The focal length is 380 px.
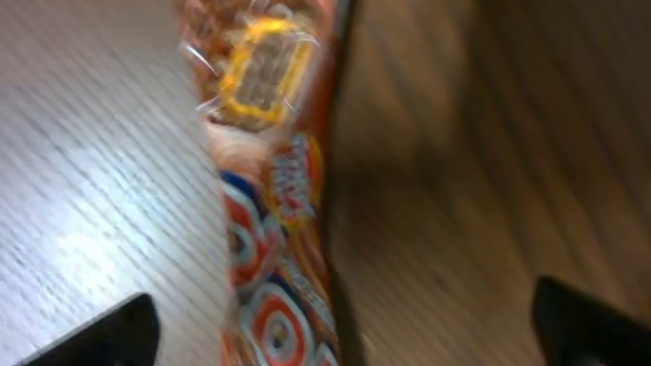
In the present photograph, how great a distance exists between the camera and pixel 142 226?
0.128 m

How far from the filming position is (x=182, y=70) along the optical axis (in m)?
0.118

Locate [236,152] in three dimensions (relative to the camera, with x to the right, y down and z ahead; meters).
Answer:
(-0.024, -0.008, 0.103)

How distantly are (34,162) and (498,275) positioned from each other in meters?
0.166

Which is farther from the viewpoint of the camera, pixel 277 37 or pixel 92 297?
pixel 92 297

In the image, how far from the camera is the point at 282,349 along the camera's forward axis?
0.107 meters

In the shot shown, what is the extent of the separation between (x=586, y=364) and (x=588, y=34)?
109 mm

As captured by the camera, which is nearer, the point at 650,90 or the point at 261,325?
the point at 261,325

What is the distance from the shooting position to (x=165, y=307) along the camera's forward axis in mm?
135

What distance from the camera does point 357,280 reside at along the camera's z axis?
0.457ft

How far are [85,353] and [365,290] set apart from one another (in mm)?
92

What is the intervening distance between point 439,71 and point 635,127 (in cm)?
8.0

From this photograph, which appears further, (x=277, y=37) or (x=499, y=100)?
(x=499, y=100)

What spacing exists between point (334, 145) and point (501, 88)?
0.201 feet

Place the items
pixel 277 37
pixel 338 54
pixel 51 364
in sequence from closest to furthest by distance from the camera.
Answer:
pixel 51 364, pixel 277 37, pixel 338 54

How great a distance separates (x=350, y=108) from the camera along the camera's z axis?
0.126 metres

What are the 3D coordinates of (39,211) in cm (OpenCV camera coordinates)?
(-9.3, 0.9, 12.4)

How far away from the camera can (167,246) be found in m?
0.130

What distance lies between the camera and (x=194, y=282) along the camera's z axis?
5.27 inches

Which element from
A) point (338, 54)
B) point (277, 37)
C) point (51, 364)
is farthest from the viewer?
point (338, 54)

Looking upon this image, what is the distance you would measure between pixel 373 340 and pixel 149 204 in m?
0.096

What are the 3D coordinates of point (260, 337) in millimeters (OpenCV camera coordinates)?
(-18, 42, 104)

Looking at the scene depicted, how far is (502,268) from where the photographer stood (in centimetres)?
14.4
